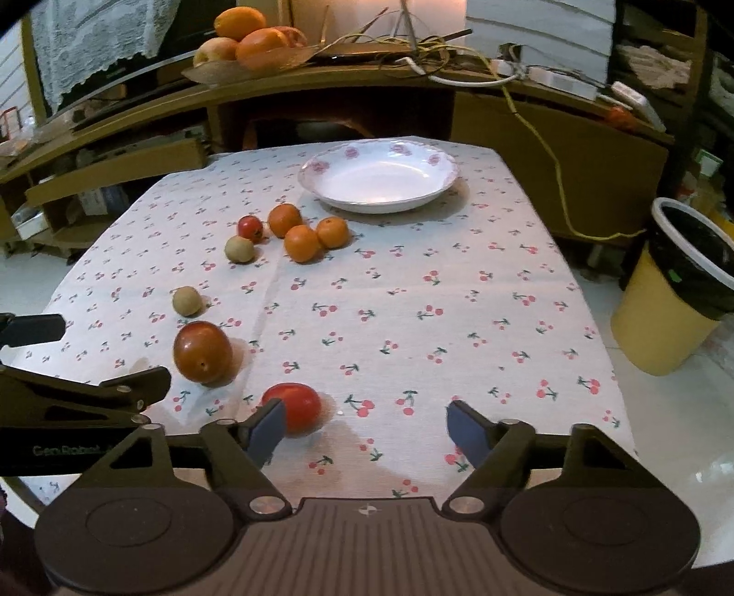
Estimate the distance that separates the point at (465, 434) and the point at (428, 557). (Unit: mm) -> 75 mm
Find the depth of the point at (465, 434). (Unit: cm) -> 11.3 cm
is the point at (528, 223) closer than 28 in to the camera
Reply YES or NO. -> YES
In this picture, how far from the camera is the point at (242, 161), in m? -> 0.474 m
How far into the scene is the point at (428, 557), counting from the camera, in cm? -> 4.3 cm
